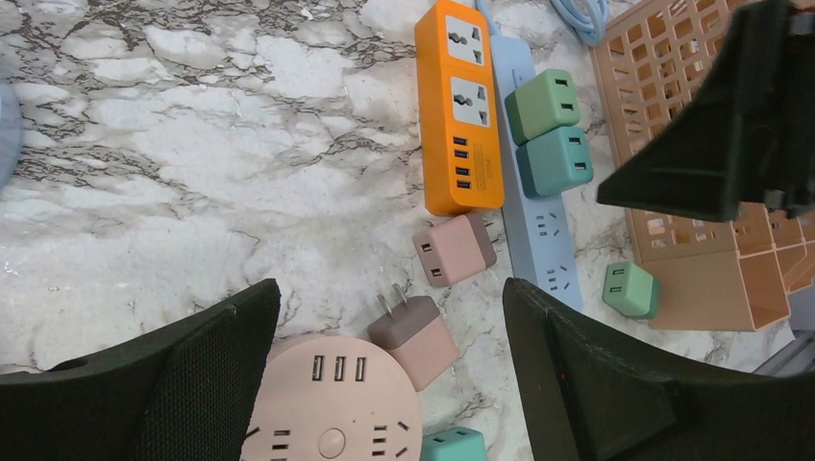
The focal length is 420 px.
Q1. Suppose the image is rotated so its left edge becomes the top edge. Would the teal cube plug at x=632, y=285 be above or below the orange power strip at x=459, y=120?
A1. below

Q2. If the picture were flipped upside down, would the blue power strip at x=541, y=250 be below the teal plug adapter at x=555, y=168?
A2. no

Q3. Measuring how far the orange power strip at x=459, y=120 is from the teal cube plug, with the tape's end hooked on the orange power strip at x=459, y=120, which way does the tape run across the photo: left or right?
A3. right

